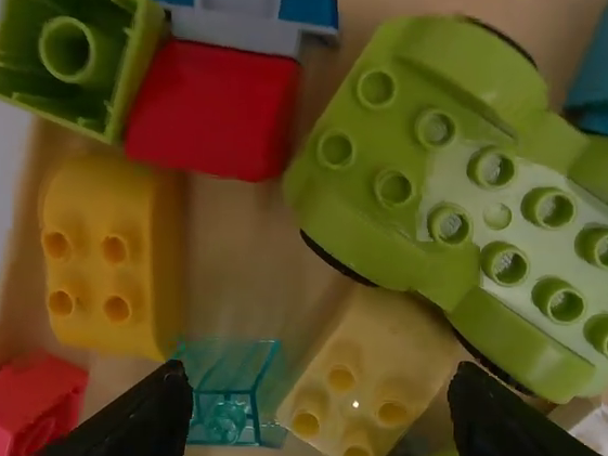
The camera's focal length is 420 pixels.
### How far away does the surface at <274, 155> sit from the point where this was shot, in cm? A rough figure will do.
Around 10 cm.

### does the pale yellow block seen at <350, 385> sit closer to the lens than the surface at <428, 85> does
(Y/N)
N.

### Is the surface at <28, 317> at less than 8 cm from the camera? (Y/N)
N.

